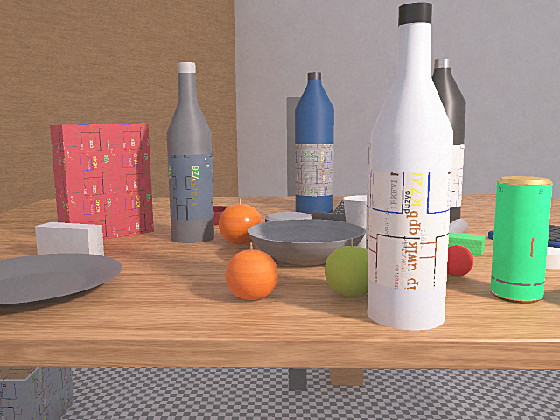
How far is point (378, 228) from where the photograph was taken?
0.482 metres

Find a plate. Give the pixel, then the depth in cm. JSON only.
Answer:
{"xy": [26, 280], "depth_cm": 62.5}

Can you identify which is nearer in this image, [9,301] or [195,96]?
[9,301]

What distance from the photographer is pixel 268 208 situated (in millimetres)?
1196

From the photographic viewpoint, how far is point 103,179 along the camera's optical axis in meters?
0.860

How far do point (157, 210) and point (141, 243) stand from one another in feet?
1.159

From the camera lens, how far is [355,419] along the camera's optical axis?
73.77 inches

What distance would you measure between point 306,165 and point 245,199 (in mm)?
294

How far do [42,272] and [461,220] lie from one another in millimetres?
681

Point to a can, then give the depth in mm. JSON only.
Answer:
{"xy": [521, 238], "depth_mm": 536}

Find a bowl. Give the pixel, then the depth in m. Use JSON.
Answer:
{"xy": [304, 234], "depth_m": 0.805}

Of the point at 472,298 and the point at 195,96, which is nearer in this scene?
the point at 472,298

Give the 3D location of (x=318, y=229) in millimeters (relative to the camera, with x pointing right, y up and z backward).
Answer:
(62, -32, -806)

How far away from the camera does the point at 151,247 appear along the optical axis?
0.816 m

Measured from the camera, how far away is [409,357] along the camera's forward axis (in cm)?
46.1

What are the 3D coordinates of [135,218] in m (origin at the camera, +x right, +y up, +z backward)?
(-0.268, -0.015, -0.909)

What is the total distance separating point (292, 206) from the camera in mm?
1232

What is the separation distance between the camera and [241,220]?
797 millimetres

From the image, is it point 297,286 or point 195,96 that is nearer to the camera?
point 297,286

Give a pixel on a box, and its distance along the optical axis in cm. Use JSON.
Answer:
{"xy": [103, 177], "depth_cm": 86.0}

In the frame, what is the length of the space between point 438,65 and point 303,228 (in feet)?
1.340
